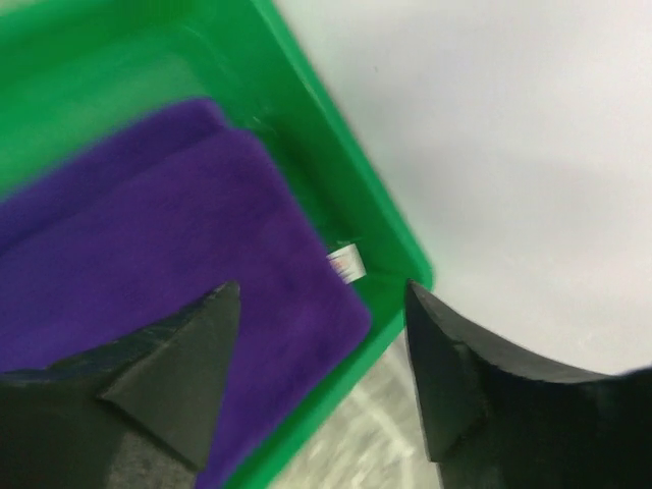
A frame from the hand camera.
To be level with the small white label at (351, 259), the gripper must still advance 4.0 in.
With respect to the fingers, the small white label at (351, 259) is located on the right.
